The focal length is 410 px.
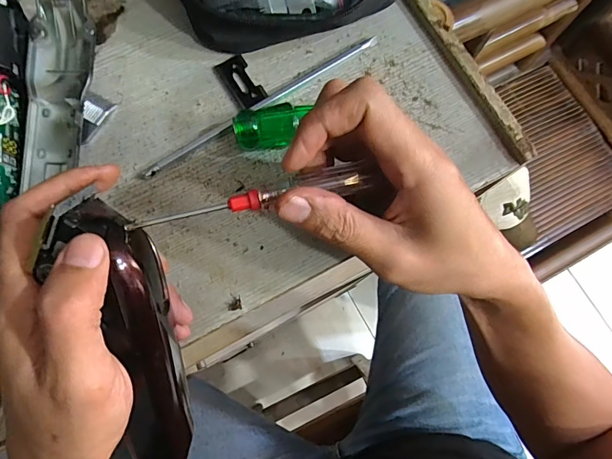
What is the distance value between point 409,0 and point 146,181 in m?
0.233

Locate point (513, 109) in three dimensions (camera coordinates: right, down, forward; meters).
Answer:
(0.497, -0.287, 0.970)

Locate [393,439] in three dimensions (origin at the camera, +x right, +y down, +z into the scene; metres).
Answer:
(0.111, 0.266, 0.514)

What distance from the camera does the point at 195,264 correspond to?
0.260 meters

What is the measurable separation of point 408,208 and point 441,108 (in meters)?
0.128

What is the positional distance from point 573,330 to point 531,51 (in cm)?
86.0

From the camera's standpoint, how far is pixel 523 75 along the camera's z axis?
3.143 feet

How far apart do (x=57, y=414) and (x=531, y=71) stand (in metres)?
1.120

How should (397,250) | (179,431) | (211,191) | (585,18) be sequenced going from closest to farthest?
(397,250) < (179,431) < (211,191) < (585,18)

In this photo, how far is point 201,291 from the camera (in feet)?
0.839

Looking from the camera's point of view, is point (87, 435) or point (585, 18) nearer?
point (87, 435)

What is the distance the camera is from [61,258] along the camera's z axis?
0.171 metres

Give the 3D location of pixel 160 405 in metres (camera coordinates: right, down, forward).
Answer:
(-0.078, 0.094, 0.216)

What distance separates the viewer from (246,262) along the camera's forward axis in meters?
0.261

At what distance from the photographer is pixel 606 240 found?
87.3 centimetres

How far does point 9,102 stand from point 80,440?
21.7 cm

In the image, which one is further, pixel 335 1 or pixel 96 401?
pixel 335 1

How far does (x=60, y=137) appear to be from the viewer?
272 millimetres

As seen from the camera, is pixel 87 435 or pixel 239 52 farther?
pixel 239 52

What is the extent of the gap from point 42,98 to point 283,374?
96.6 cm

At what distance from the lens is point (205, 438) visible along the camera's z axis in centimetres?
55.2

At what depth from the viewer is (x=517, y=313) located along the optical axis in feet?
0.826

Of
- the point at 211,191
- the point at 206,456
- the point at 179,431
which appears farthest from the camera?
the point at 206,456
